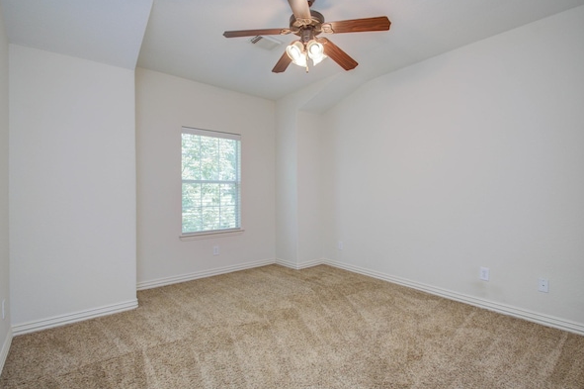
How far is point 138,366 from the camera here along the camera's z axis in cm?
195

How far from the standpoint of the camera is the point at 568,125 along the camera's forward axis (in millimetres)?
2442

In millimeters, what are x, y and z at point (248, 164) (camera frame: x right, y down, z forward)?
(-634, -429, 4473)

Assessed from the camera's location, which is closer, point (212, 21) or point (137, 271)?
point (212, 21)

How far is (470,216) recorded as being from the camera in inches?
119

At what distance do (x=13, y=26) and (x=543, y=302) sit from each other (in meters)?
4.73

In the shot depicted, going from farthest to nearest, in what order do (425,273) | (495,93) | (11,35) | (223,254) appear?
(223,254) → (425,273) → (495,93) → (11,35)

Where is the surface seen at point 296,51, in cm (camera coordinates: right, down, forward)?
(4, -104, 225)

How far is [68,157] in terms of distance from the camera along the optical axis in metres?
2.65

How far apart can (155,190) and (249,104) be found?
183cm

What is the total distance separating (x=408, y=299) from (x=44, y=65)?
12.9 ft

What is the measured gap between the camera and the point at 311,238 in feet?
14.9

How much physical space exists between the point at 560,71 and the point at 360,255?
9.02 feet

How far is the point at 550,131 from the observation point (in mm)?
2524

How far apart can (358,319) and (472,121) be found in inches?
85.9

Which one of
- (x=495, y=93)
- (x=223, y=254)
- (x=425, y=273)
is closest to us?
(x=495, y=93)

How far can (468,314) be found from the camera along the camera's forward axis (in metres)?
2.74

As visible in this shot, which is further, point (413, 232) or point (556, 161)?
point (413, 232)

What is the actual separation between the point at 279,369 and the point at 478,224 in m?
2.31

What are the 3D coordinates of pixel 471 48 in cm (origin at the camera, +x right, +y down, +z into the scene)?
(174, -141, 298)

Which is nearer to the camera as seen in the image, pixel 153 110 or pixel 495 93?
pixel 495 93

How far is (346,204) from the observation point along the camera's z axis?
4.31 m

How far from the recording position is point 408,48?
3.14 metres
